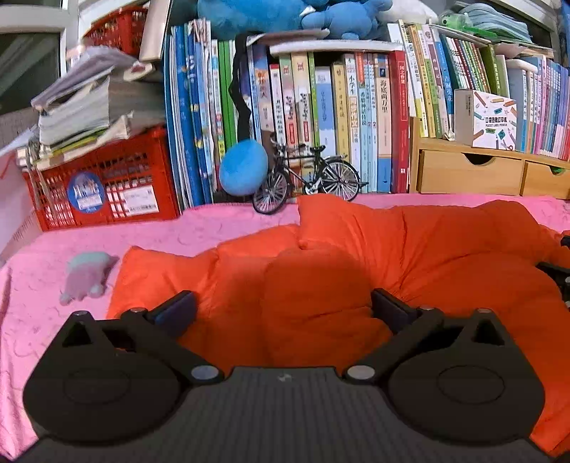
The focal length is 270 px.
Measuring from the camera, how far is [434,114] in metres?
0.372

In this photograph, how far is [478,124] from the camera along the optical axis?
30.7 centimetres

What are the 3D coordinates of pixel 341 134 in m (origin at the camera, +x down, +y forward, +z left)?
(-0.148, 0.386, -0.089)

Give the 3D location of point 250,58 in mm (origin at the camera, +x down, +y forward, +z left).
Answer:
(-241, 316, 46)

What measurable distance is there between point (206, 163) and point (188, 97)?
10.0 centimetres

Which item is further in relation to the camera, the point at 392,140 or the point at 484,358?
the point at 392,140

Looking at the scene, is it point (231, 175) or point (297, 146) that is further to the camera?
point (297, 146)

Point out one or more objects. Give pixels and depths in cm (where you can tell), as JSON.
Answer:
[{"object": "orange puffer jacket", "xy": [356, 256]}, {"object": "red lattice plastic crate", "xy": [103, 185], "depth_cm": 35.8}, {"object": "small pastel plush toy", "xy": [86, 276], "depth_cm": 22.6}, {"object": "pink textured bedspread", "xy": [221, 228], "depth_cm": 33.4}, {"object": "miniature bicycle model", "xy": [306, 178], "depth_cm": 38.4}]

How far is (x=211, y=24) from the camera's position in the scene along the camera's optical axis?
29.4 cm

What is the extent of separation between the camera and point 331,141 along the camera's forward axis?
0.393 m

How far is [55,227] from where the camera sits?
0.391 m

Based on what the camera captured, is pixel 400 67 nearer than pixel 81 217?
Yes

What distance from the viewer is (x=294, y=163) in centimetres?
38.4

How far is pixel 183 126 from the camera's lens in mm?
334

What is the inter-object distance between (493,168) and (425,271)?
365mm

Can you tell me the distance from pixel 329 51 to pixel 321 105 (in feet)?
0.291

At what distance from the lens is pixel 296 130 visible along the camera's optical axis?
37.2 cm

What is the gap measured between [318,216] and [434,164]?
0.298m
